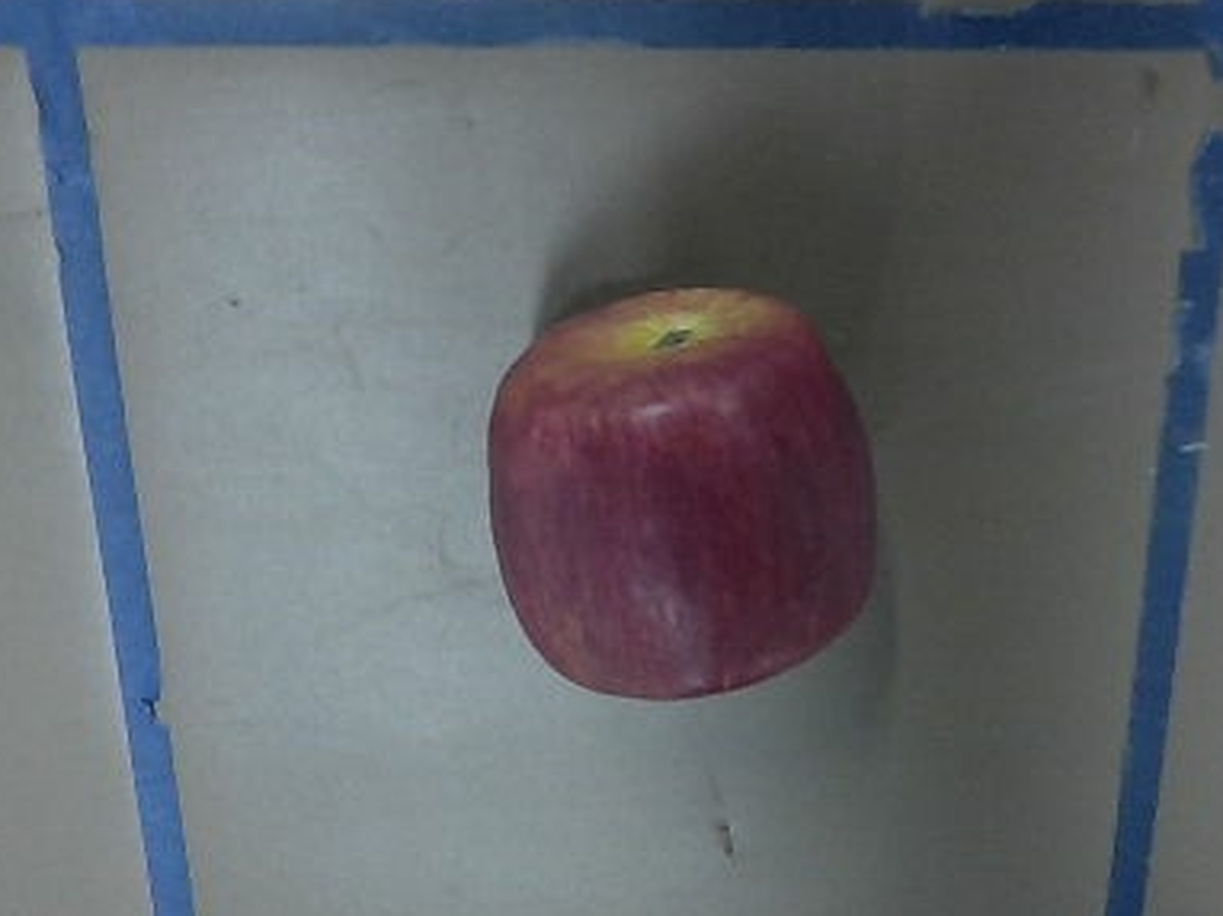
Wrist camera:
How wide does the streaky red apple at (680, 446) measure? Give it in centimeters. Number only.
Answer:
7
